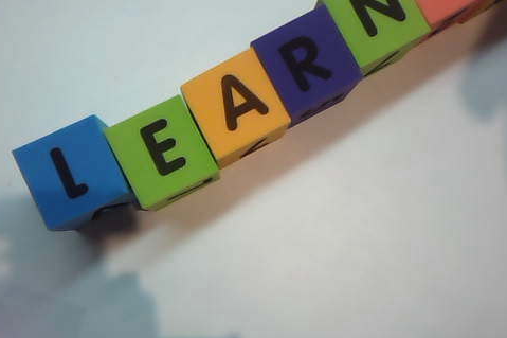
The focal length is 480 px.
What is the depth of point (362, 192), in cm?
33.2
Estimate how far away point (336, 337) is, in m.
0.325
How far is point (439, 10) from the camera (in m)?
0.290
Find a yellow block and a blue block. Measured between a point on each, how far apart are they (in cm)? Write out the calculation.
Yellow block: pixel (235, 105), depth ≈ 27.9 cm
Blue block: pixel (70, 171), depth ≈ 27.0 cm
Gap across the image ≈ 10.0 cm
Depth gap = 27.9 − 27.0 = 0.9 cm
Straight-line distance = √(gap across the image² + depth gap²) = √(10.0² + 0.9²) = 10.0 cm
